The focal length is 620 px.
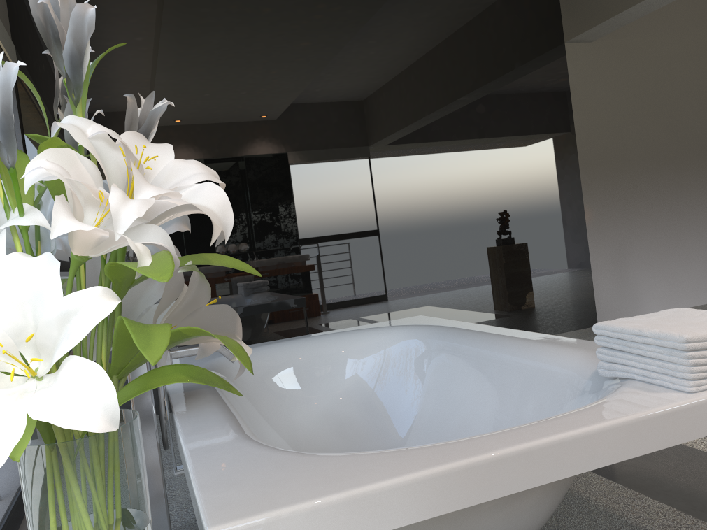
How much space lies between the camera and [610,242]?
5.12 m

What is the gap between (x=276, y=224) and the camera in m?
4.19

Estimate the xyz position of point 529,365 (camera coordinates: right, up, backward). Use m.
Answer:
(0.58, -0.33, -2.06)

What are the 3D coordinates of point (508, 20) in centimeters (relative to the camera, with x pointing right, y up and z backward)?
(121, 191, -482)

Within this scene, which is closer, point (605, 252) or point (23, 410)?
point (23, 410)

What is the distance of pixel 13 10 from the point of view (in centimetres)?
367

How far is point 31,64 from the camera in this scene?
3699 millimetres

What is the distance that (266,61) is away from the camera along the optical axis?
13.7ft

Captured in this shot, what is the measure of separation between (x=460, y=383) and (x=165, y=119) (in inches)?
103

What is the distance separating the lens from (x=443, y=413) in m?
2.48

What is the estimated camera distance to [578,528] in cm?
184

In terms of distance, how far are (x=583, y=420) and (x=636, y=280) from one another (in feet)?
14.4

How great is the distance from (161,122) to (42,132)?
697mm

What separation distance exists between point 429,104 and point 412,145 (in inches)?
13.6

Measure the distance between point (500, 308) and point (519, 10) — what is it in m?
2.34

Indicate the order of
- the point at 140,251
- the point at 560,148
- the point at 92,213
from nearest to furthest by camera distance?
the point at 140,251 → the point at 92,213 → the point at 560,148

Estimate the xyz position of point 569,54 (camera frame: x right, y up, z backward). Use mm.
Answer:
(1749, 1707, -5005)

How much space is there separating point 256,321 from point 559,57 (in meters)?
3.19

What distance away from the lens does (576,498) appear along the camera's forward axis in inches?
80.1

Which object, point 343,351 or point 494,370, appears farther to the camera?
point 343,351

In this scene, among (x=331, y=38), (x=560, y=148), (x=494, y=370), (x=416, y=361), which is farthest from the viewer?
(x=560, y=148)

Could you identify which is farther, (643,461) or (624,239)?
(624,239)

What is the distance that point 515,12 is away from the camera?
4.84 metres
